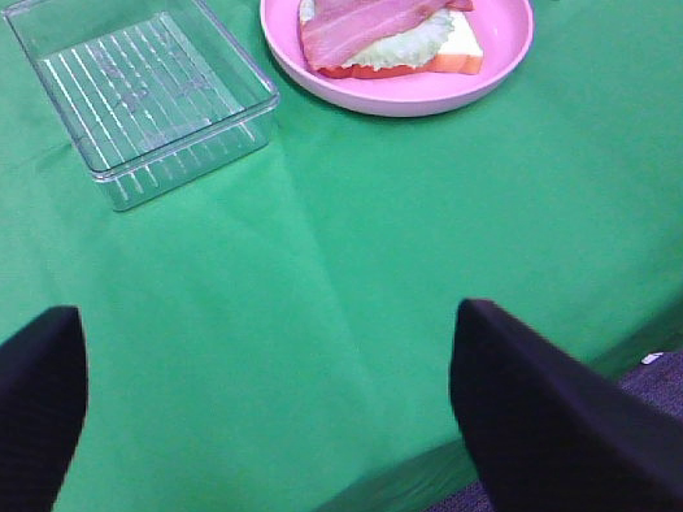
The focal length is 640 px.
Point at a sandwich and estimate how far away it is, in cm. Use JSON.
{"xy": [374, 22], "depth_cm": 49.0}
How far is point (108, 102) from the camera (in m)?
0.487
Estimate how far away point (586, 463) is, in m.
0.076
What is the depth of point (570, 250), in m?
0.405
